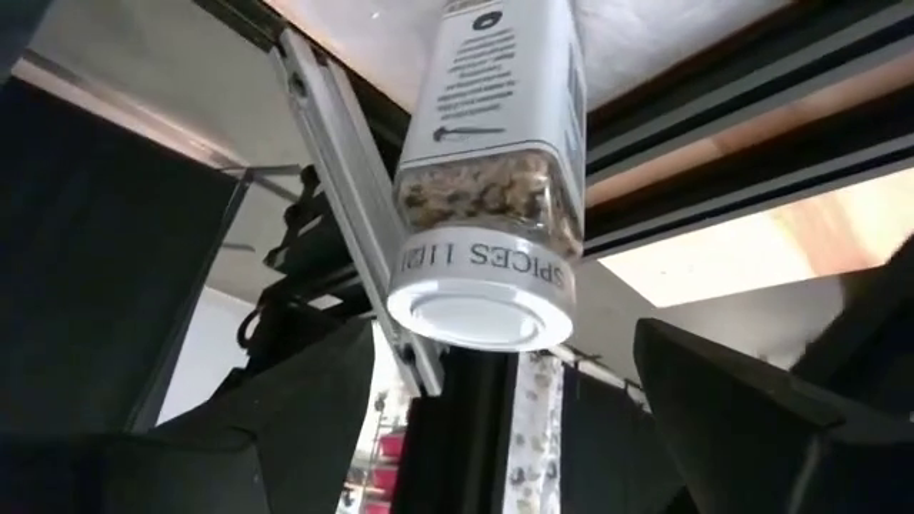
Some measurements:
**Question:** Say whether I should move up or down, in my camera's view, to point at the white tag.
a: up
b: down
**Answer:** a

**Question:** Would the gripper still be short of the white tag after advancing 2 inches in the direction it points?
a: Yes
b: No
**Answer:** b

